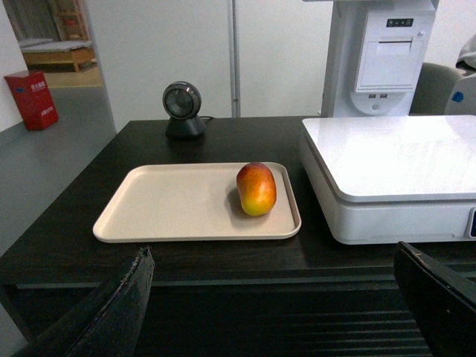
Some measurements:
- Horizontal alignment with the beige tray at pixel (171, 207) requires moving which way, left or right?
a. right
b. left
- b
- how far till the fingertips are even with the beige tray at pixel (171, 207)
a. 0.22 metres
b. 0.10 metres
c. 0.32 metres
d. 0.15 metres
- c
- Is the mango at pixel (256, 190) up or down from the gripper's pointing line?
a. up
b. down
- b
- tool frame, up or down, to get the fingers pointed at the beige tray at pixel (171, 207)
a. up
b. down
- b
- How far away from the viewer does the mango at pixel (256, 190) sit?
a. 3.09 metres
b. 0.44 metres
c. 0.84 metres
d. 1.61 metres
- b
